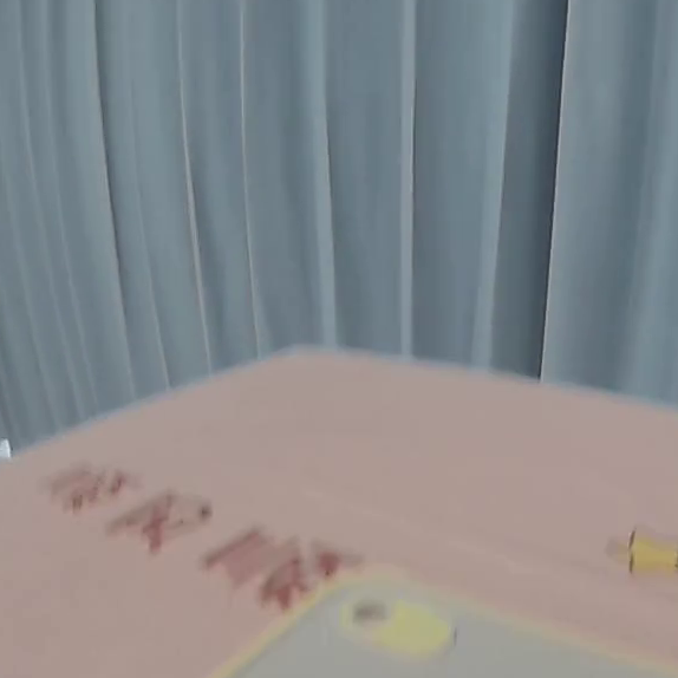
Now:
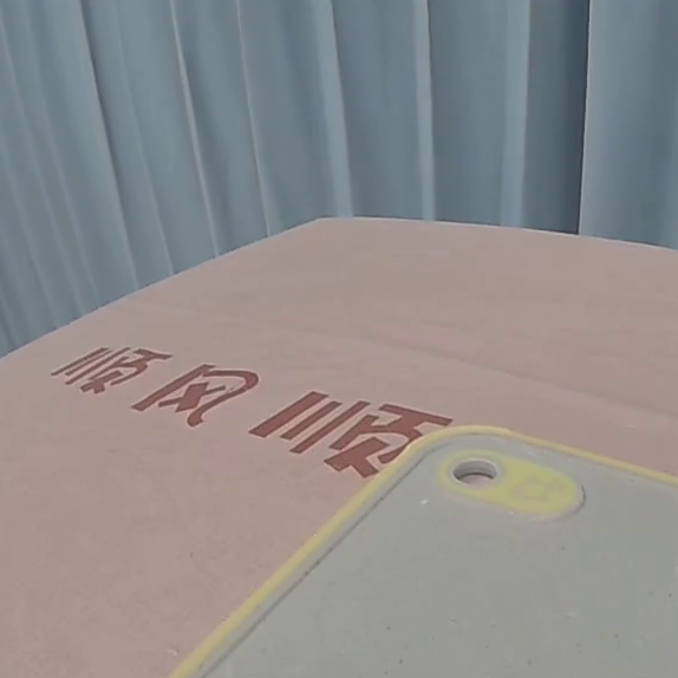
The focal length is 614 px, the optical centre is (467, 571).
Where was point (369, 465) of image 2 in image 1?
[289, 599]
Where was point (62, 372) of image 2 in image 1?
[47, 485]
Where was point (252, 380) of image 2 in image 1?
[206, 511]
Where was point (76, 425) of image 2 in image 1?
[55, 539]
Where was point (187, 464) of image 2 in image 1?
[142, 586]
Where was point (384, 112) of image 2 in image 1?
[370, 239]
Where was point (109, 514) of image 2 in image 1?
[74, 624]
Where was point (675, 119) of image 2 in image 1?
[633, 257]
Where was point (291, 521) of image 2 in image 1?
[217, 644]
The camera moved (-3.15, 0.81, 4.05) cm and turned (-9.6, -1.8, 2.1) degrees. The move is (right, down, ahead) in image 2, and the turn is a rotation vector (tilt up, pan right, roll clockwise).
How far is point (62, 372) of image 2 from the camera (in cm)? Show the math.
Match in image 1: (47, 485)
Lens distortion: too large to triangulate
Depth by eye ≈ 28.6 cm
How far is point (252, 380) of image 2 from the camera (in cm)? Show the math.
Match in image 1: (206, 511)
Lens distortion: too large to triangulate
Depth by eye ≈ 25.4 cm
